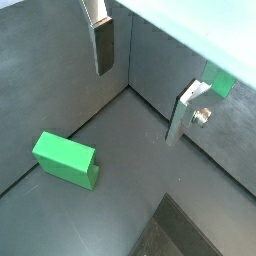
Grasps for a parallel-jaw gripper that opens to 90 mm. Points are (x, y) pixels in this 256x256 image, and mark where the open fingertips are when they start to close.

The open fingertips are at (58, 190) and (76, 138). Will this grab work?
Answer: Yes

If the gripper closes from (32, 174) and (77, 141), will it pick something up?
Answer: Yes

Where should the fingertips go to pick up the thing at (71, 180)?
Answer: [[58, 189], [75, 138]]

